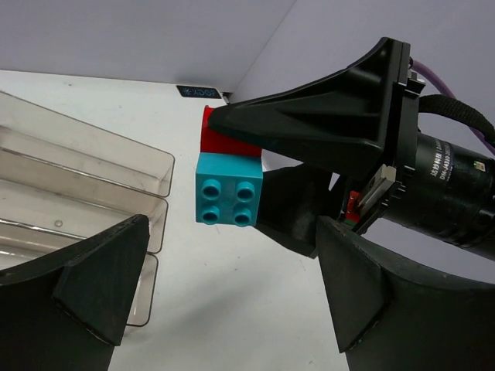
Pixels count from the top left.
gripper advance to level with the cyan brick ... 12 mm
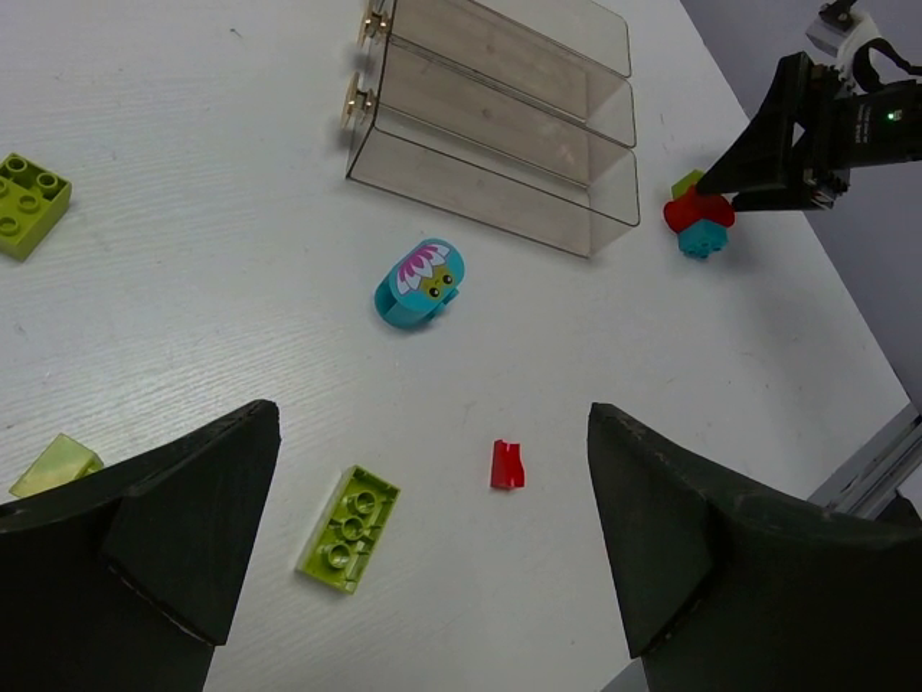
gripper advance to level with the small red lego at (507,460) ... 106 mm
